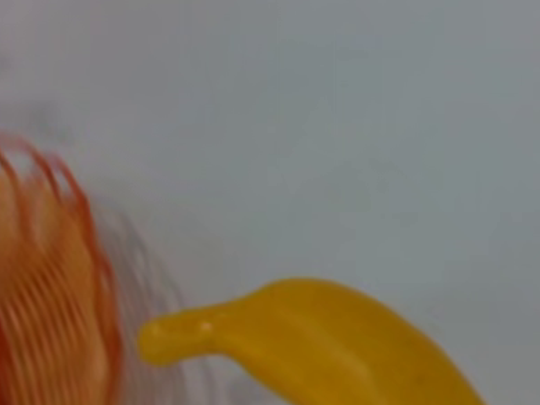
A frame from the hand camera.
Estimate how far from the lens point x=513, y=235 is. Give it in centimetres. About 31.8 cm
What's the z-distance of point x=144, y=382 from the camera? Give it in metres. About 0.313 m
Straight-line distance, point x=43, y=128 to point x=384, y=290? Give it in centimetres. About 19.9 cm
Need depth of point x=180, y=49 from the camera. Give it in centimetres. About 43.5 cm
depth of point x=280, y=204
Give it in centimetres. About 35.3 cm
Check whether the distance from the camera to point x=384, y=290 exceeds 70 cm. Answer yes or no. No
